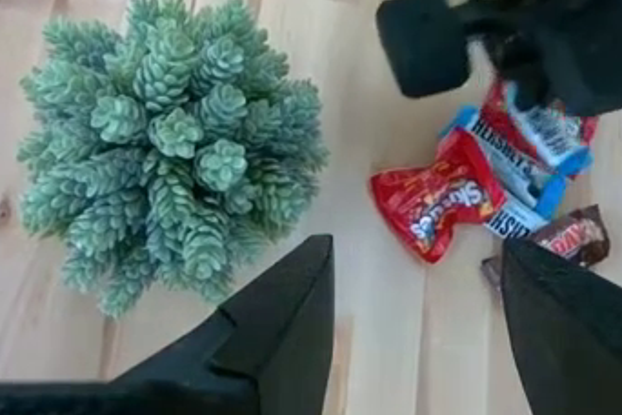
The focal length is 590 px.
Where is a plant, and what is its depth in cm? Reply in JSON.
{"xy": [173, 153], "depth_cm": 24.1}
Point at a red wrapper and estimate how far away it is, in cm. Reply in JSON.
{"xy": [444, 195], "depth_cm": 37.8}
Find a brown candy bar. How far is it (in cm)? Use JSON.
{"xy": [573, 235], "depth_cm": 38.8}
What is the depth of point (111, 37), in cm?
29.0
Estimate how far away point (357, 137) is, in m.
0.402
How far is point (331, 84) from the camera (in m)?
0.407
